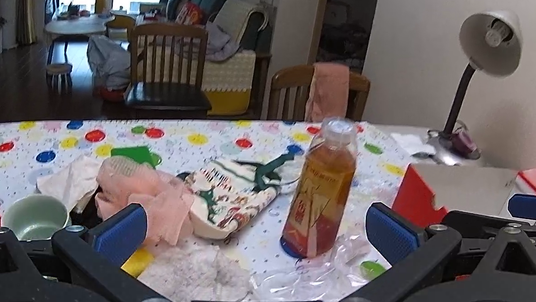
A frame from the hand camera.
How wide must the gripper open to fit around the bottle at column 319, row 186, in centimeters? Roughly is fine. Approximately 6 centimeters
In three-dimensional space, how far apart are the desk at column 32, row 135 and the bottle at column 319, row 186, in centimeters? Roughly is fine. Approximately 57 centimeters
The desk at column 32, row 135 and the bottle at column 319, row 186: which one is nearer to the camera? The bottle
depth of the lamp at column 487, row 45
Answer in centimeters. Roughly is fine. Approximately 55 centimeters
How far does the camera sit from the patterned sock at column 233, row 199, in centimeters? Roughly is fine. Approximately 50 centimeters
